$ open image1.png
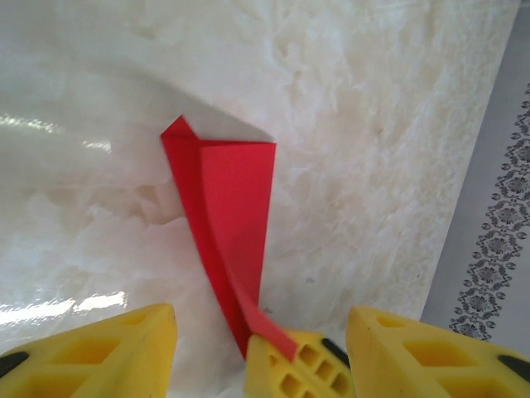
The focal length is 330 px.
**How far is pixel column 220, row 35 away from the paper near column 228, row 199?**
3.4 inches.

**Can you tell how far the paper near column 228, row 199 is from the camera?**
7.4 inches.

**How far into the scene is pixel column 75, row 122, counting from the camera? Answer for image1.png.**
5.0 inches.

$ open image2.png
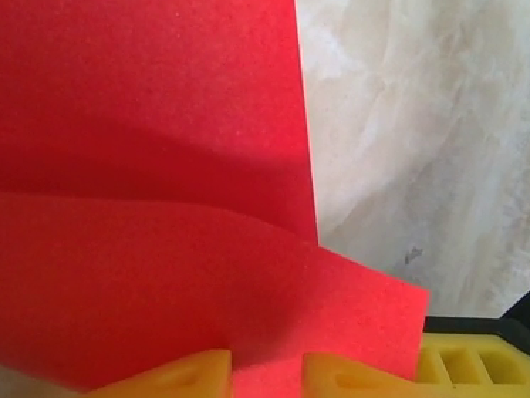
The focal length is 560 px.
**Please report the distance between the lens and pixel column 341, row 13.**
4.6 inches.

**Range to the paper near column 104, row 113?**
2.9 inches.

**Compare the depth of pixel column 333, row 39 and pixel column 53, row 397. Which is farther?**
Pixel column 333, row 39.

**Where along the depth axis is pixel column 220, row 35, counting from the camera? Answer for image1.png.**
6.3 inches.

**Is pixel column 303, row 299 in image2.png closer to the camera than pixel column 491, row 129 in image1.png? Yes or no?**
Yes.

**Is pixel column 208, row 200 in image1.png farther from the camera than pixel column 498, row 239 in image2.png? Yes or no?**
No.

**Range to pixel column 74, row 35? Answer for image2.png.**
2.7 inches.

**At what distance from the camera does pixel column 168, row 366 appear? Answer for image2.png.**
3.3 inches.

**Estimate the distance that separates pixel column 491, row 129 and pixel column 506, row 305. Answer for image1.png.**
13.1 inches.

